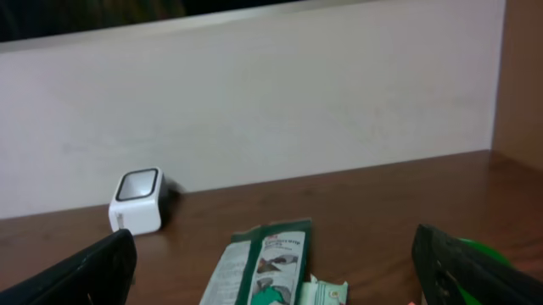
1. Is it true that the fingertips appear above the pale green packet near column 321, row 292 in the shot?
Yes.
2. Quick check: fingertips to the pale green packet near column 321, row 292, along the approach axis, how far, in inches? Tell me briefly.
Approx. 5.6 in.
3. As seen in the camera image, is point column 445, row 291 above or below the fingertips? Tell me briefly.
In the camera image, point column 445, row 291 is below the fingertips.
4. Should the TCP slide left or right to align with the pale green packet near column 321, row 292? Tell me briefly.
I'd say right.
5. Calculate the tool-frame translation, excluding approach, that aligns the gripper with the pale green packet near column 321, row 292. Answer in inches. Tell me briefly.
Shift 2.3 in right and 7.9 in down.
